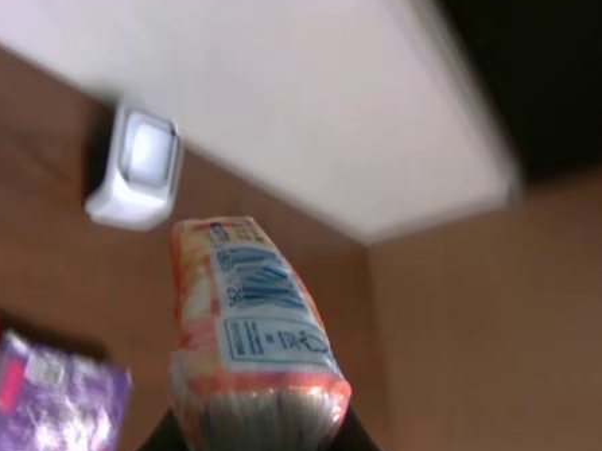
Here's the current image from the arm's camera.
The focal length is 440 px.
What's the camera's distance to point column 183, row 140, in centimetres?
65.6
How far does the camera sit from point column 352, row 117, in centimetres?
65.5
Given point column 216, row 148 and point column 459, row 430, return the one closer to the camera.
point column 216, row 148
